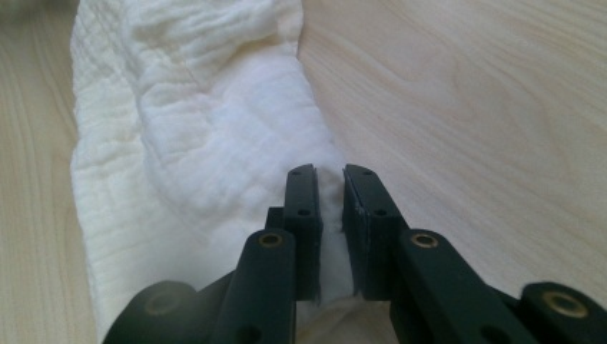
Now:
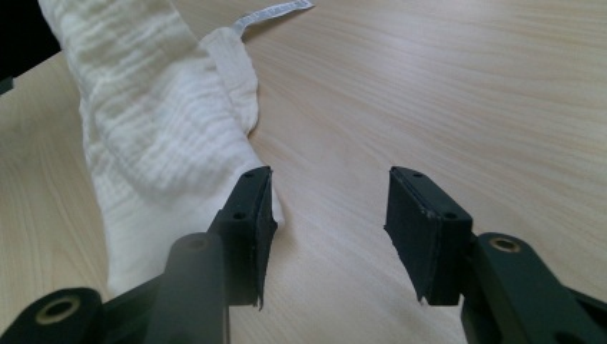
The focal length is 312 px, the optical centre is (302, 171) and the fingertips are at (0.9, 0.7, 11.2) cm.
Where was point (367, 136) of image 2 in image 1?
[488, 51]
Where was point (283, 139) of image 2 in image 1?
[358, 42]
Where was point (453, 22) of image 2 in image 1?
out of view
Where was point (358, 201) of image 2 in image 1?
[476, 141]
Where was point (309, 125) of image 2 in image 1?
[398, 26]
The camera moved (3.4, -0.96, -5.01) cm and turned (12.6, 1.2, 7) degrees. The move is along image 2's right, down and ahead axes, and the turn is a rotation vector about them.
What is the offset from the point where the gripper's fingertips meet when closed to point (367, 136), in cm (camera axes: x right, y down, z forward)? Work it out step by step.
In image 1: (488, 51)
Lens distortion: small
With the camera's turn undone = (488, 51) rotated by (-12.6, -1.2, -7) degrees = (457, 106)
Shift in x = 457 - 367 = 90 px
Pixels from centre = 457 - 302 = 155 px
Depth = (focal length * move right - pixels from centre * move ahead) / shift = (312 * 3.4 - 155 * (-5.01)) / 90 = (1060.8 - (-776.55)) / 90 = 1837.35 / 90 = 20.4 cm
Right of the camera = (x - centre x) * depth / focal length = (367 - 302) * 20.4 / 312 = 4.2 cm
Down from the camera = (y - centre y) * depth / focal length = (136 - 171) * 20.4 / 312 = -2.3 cm
Offset = (right, down, depth) - fingertips = (4.2, -2.3, 20.4) - (0.9, 0.7, 11.2) = (3.3, -3.0, 9.2) cm
Between the fingers? no
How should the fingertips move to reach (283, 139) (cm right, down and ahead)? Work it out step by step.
In image 1: (358, 42)
Lens distortion: small
With the camera's turn undone = (358, 42) rotated by (-12.6, -1.2, -7) degrees = (337, 112)
Shift in x = 337 - 283 = 54 px
Pixels from centre = 337 - 302 = 35 px
Depth = (focal length * move right - pixels from centre * move ahead) / shift = (312 * 3.4 - 35 * (-5.01)) / 54 = (1060.8 - (-175.35)) / 54 = 1236.15 / 54 = 22.9 cm
Right of the camera = (x - centre x) * depth / focal length = (283 - 302) * 22.9 / 312 = -1.4 cm
Down from the camera = (y - centre y) * depth / focal length = (139 - 171) * 22.9 / 312 = -2.3 cm
Offset = (right, down, depth) - fingertips = (-1.4, -2.3, 22.9) - (0.9, 0.7, 11.2) = (-2.3, -3.0, 11.7) cm
Between the fingers? no
